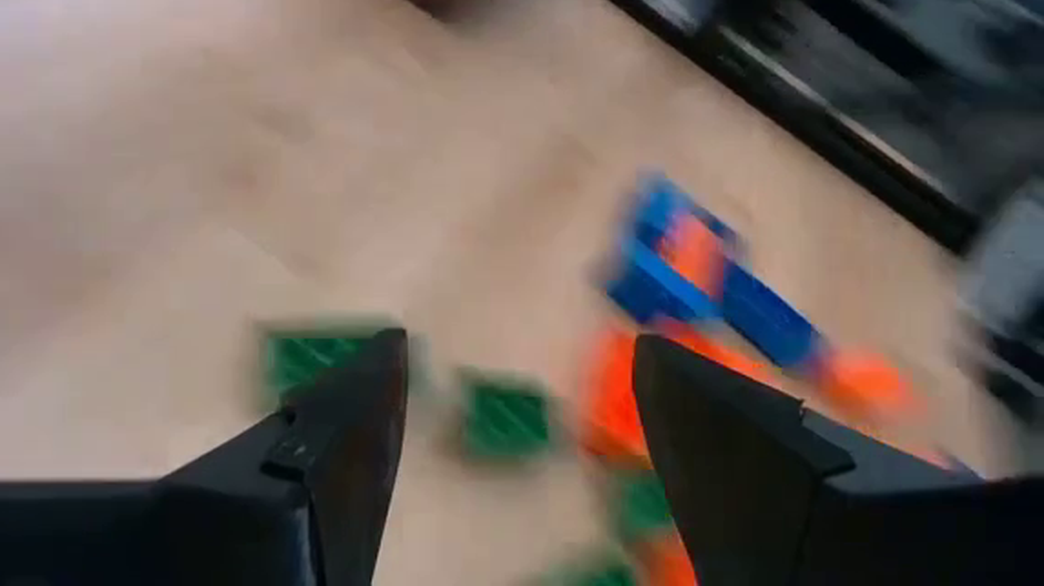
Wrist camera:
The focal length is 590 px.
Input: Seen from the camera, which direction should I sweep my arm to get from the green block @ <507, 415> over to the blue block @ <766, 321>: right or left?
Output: right
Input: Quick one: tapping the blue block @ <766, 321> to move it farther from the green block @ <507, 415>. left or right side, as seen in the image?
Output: left
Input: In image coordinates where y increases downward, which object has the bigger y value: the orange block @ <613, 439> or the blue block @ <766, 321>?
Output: the orange block
